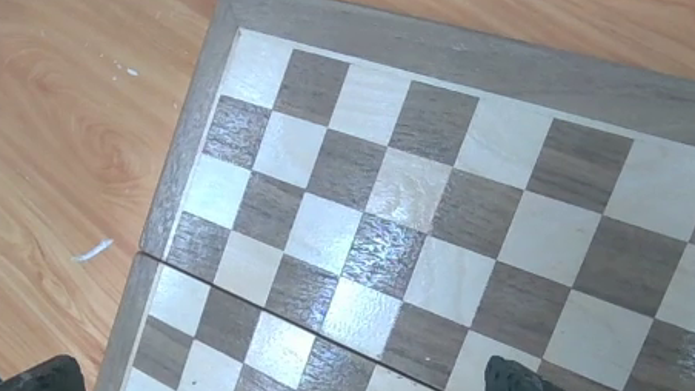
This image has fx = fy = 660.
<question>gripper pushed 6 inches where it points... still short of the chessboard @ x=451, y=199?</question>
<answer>No</answer>
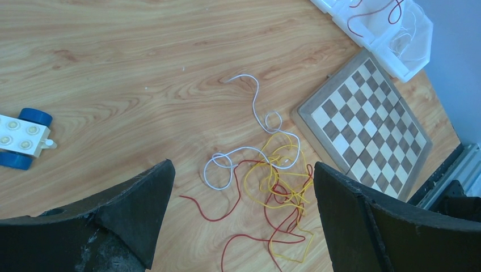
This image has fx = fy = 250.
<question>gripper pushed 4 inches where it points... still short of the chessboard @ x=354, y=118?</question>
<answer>Yes</answer>
